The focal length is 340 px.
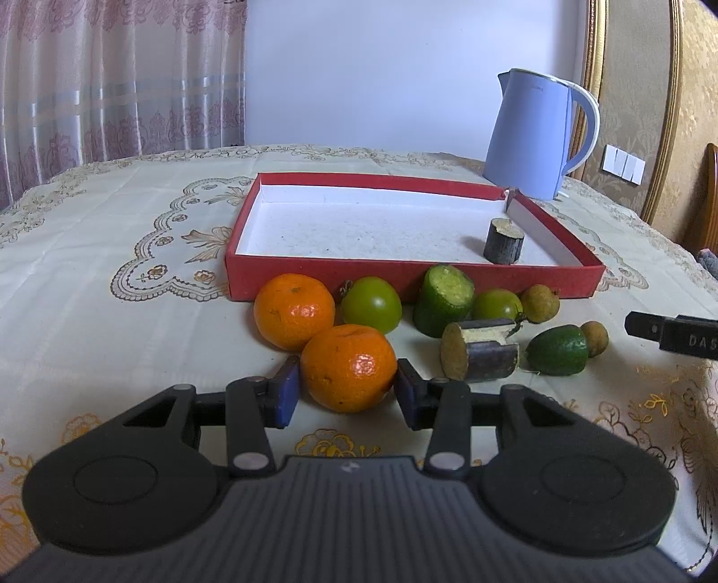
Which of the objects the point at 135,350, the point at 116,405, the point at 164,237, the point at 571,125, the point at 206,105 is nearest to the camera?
the point at 116,405

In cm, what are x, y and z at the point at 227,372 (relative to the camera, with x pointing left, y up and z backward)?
(6.4, -4.6, -16.4)

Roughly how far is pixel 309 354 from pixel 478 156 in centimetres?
120.1

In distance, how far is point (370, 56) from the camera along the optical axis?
3.205 ft

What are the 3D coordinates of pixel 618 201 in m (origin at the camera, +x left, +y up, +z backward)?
(-0.910, 0.284, -0.840)

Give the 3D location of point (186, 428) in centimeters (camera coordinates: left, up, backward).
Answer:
(4.2, -3.7, -7.3)

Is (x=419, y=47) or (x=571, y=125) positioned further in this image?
(x=419, y=47)

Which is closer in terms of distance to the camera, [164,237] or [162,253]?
[162,253]

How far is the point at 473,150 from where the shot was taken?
1099 mm

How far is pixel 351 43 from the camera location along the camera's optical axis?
960mm

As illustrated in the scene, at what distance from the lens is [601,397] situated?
160mm

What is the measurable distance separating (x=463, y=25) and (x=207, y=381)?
1.223 m

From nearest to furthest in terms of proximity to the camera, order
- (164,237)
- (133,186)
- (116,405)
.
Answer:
(116,405), (164,237), (133,186)

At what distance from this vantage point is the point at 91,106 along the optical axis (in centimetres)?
60.2

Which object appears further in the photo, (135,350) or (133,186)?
(133,186)

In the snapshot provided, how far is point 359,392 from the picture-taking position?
0.424 feet

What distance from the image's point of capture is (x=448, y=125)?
3.497 ft

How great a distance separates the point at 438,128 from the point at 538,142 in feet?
2.226

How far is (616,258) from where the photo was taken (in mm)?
350

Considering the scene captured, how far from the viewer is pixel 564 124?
1.485 feet

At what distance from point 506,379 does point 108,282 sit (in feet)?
0.951

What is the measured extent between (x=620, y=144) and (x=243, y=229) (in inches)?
45.42

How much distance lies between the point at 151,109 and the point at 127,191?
61.8 cm
